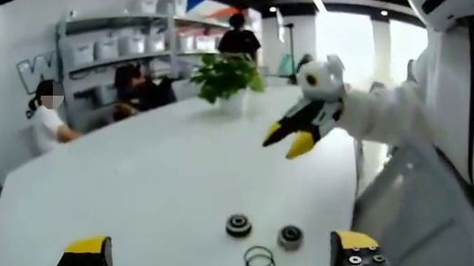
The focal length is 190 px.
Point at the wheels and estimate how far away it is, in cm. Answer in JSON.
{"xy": [237, 226], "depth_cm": 29.5}
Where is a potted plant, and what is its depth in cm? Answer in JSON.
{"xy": [224, 75], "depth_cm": 83.0}
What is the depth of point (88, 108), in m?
2.120
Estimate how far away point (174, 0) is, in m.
2.081
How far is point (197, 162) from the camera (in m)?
0.539
